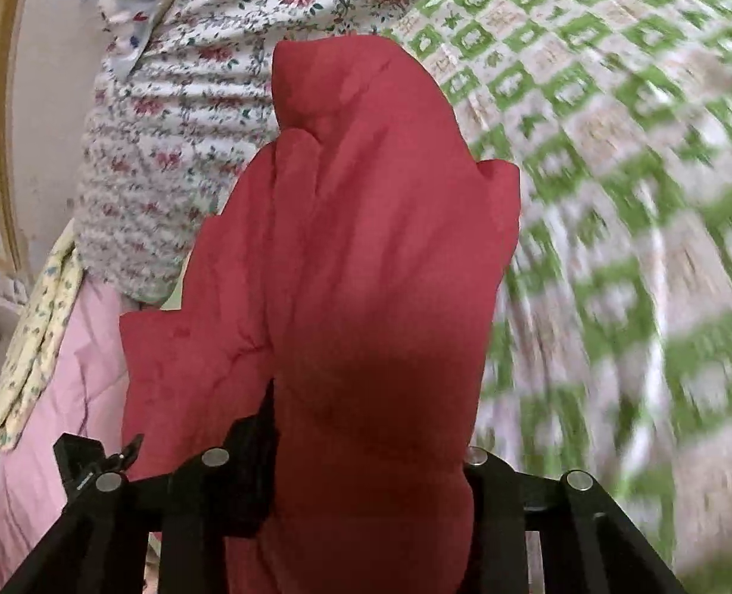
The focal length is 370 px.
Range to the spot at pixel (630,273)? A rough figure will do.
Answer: 14 cm
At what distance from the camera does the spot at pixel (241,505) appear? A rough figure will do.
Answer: 7 cm
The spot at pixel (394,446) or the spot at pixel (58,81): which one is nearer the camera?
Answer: The spot at pixel (394,446)
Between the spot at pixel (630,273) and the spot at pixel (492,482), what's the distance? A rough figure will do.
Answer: 13 cm
